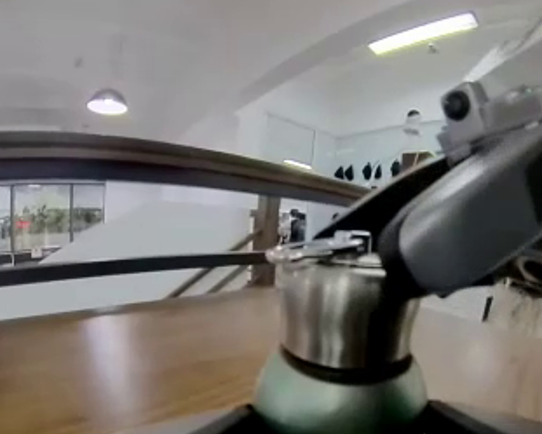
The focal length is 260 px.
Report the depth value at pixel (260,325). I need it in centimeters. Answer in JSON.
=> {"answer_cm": 35.5}
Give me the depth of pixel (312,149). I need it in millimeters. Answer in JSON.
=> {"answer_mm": 4102}
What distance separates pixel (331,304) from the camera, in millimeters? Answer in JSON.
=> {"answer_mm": 79}
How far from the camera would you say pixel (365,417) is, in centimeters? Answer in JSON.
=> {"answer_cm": 6.8}
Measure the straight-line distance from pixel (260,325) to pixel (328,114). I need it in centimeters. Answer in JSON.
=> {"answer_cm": 419.3}
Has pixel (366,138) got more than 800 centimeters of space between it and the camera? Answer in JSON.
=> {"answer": false}
